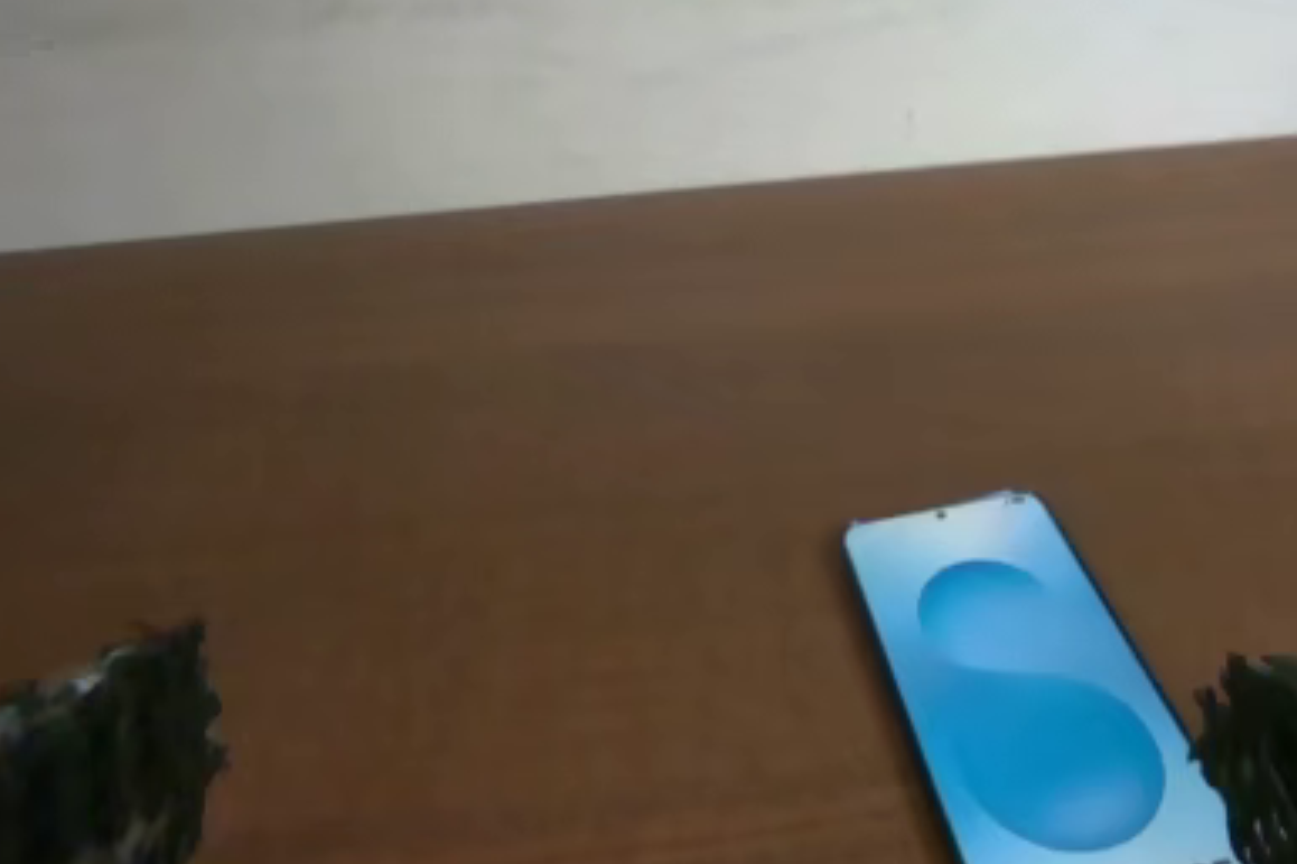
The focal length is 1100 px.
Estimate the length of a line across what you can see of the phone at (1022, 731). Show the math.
Physical size ≈ 7.4 cm
Edges: (925, 769), (1154, 681)
Apparent size = √((1154 - 925)² + (769 - 681)²) = 245 px
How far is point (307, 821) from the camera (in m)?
0.310
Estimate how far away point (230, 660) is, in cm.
36.1
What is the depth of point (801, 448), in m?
0.433
